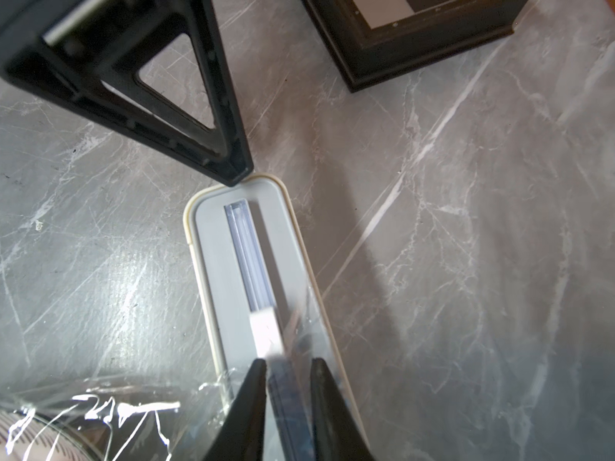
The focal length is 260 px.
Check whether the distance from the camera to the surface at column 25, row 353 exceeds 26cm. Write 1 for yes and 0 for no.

0

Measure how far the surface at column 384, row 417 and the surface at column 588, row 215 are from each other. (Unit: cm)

19.7cm.

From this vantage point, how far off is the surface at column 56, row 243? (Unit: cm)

17.7cm.

